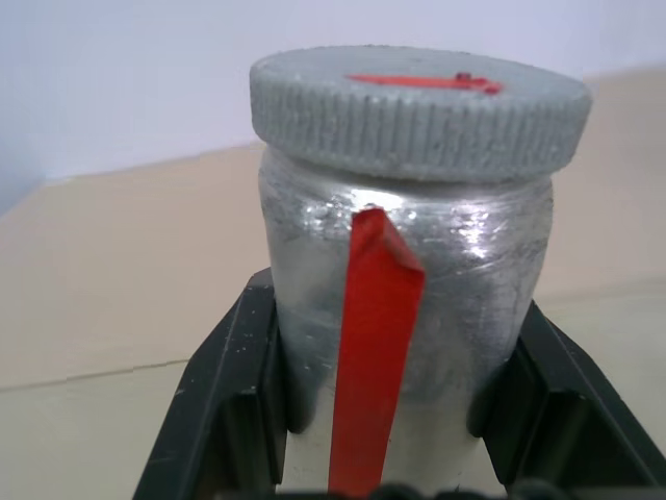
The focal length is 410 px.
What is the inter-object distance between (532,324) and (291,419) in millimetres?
45

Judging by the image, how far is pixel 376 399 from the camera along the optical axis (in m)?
0.060

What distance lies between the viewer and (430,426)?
0.213ft

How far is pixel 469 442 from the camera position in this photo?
0.237 ft

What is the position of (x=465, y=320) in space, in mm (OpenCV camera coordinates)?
(18, 10, 57)

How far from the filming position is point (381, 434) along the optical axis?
0.063m

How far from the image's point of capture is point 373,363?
5.7 cm

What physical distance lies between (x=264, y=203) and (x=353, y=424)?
3.6 centimetres

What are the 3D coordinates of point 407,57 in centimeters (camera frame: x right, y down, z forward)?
(1.3, -3.3, 6.9)

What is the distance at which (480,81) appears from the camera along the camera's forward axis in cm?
5.6

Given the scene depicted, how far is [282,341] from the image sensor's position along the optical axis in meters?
0.068

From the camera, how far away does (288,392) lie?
7.1 centimetres

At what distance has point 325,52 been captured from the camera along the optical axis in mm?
69

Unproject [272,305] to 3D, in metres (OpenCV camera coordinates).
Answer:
(-0.010, 0.009, 0.071)

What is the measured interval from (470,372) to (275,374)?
30 millimetres

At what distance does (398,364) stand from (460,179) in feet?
0.087

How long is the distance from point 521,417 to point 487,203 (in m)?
0.035

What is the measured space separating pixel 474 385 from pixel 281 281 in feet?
0.111
